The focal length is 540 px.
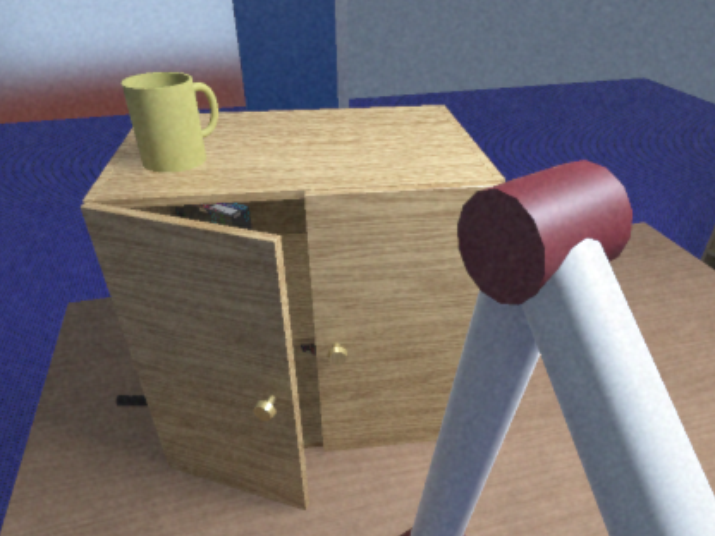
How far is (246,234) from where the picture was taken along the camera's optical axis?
22.44 inches

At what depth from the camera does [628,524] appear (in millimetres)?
251

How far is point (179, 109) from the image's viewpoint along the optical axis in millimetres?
682

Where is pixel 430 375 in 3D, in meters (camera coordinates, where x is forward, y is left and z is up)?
(0.829, -0.113, -0.167)

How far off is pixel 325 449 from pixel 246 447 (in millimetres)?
169

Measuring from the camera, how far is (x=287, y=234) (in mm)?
1048

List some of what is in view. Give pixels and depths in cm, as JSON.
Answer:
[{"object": "mug", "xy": [169, 119], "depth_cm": 68.0}]

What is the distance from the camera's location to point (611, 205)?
12.35 inches

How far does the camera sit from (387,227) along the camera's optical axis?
685mm

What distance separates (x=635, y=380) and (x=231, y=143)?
665 millimetres

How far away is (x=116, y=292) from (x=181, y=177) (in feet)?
0.54

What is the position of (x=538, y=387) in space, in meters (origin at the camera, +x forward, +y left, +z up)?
(1.021, -0.348, -0.230)

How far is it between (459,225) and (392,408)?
57.5 cm

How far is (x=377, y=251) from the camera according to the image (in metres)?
0.70

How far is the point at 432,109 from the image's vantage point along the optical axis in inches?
36.98
